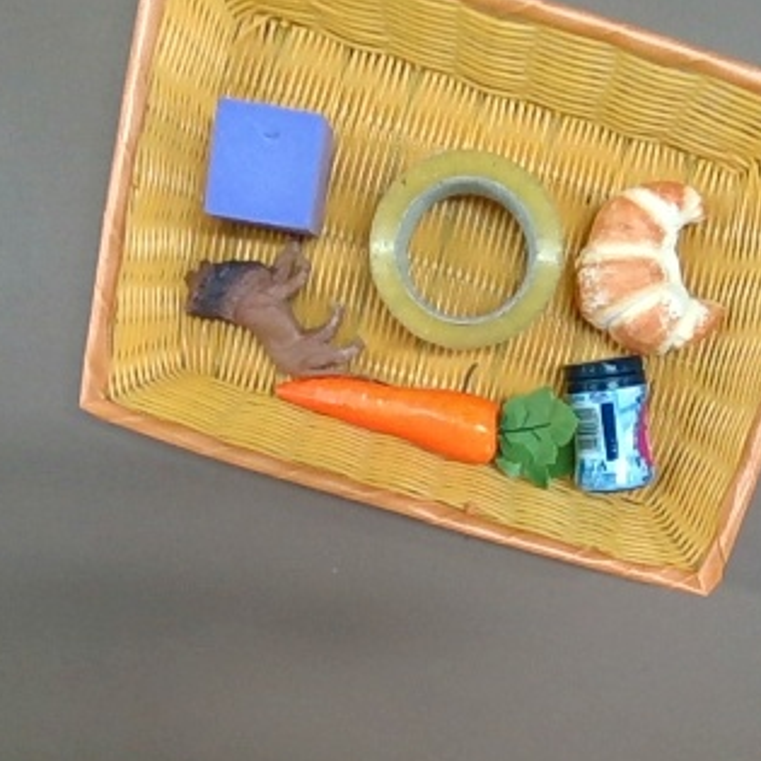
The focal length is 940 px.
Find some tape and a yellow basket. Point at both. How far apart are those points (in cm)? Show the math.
Tape: at (465, 170), depth ≈ 53.2 cm
Yellow basket: at (423, 61), depth ≈ 55.1 cm
Offset across the image ≈ 7.6 cm
Depth offset = 55.1 - 53.2 = 1.9 cm
Straight-line distance = √(offset across the image² + depth offset²) = √(7.6² + 1.9²) = 7.8 cm
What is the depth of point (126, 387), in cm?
55.6
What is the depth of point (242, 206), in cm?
51.9
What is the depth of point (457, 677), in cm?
62.8
